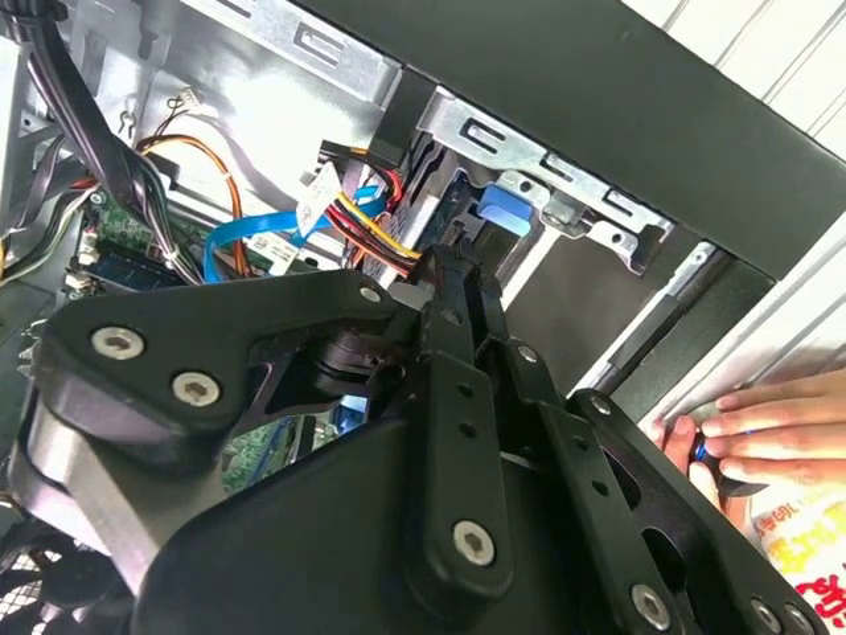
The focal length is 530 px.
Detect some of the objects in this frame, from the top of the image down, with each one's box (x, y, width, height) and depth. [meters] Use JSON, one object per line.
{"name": "black cable bundle", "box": [0, 0, 201, 284], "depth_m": 0.185}
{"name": "orange wire", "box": [141, 135, 109, 143], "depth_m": 0.281}
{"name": "black cable bundle", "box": [16, 135, 50, 94], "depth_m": 0.217}
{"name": "blue plastic latch", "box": [479, 185, 54, 52], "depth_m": 0.157}
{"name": "blue flat cable", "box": [204, 188, 182, 95], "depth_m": 0.197}
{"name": "black cable bundle", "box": [4, 193, 75, 86], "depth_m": 0.309}
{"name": "green circuit board", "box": [91, 194, 181, 77], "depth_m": 0.307}
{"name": "green circuit board", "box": [223, 425, 52, 70], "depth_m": 0.412}
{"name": "black cooling fan", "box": [0, 519, 132, 116], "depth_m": 0.325}

